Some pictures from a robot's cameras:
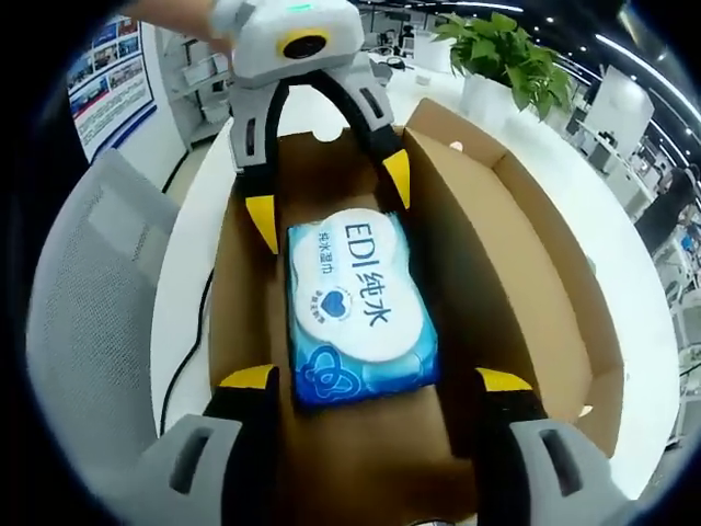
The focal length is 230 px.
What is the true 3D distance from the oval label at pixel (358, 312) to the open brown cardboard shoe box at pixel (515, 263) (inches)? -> 4.3
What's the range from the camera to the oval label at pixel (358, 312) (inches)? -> 5.0
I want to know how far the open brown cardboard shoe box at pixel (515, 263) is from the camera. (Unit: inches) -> 5.3
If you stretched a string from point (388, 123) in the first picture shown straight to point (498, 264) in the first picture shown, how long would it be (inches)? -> 4.8
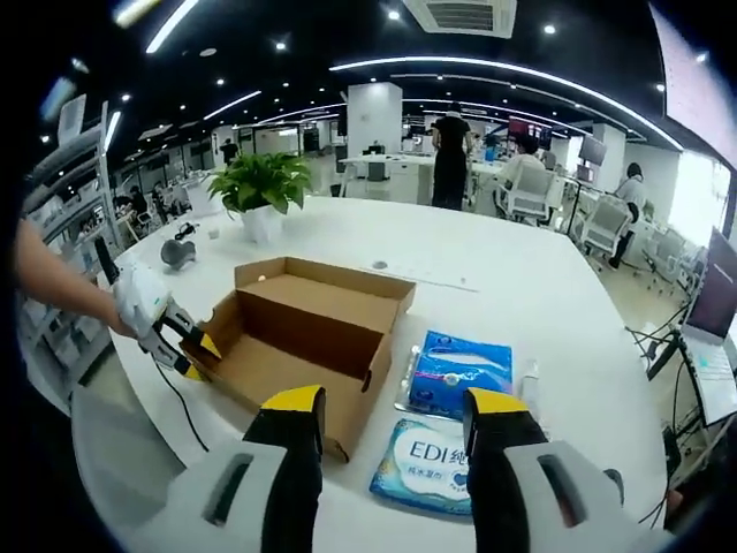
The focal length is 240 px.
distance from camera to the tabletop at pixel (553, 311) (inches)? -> 18.3
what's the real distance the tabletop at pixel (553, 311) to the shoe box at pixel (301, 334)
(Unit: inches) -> 20.9
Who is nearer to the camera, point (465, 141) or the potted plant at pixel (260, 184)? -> potted plant at pixel (260, 184)
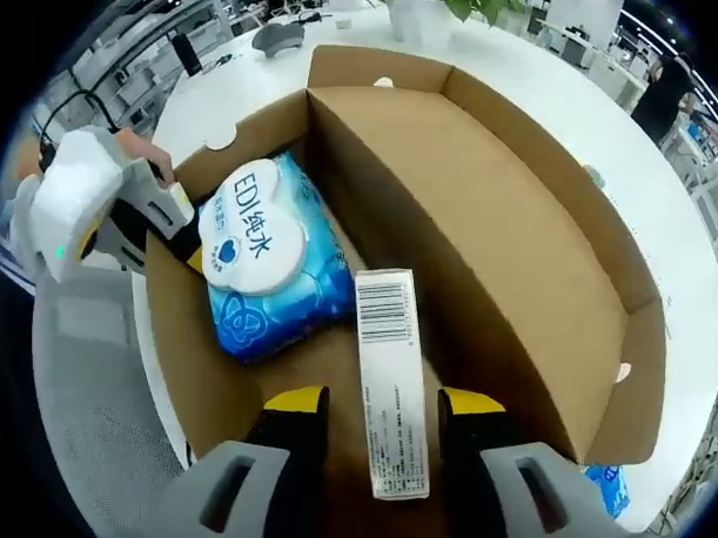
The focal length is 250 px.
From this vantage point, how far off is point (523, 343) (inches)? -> 2.9
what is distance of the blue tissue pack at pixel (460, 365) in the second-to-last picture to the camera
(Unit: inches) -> 11.4
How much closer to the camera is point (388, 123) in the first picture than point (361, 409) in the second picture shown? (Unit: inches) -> 3.8
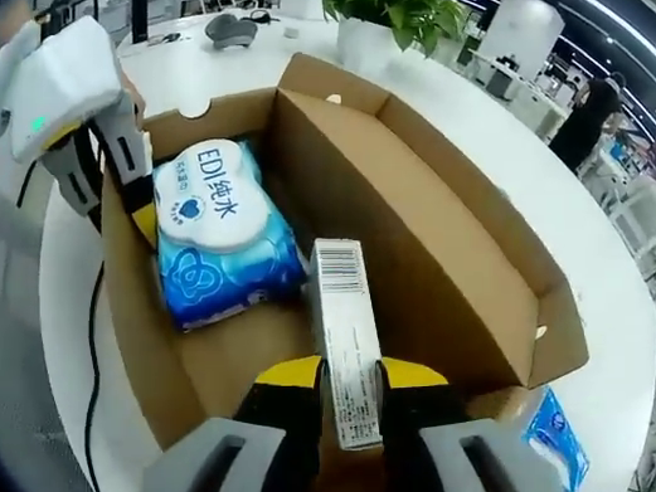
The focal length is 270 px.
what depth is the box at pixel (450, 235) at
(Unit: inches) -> 6.4
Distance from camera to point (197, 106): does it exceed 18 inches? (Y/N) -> N
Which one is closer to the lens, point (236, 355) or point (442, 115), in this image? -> point (236, 355)
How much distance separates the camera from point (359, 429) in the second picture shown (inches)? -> 10.0
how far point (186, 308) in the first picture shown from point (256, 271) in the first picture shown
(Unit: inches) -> 4.0
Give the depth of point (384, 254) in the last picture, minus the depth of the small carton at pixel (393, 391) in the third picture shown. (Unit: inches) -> 2.4
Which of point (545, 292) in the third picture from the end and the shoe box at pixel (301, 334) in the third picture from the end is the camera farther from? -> point (545, 292) in the third picture from the end
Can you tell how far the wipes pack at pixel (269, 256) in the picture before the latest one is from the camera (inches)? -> 5.2
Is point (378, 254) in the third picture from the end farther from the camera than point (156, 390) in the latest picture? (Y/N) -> Y
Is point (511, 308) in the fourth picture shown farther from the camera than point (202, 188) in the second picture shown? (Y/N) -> N
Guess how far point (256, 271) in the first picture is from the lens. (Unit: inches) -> 6.8
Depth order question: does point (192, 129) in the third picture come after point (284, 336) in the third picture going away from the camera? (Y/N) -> Y
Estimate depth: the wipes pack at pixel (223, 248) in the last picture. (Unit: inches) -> 5.7
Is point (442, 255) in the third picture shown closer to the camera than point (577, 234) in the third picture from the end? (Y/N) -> Y
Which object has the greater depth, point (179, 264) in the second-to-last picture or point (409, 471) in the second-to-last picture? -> point (179, 264) in the second-to-last picture
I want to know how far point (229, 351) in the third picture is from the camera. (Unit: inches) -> 5.2
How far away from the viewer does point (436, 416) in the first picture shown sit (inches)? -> 5.9
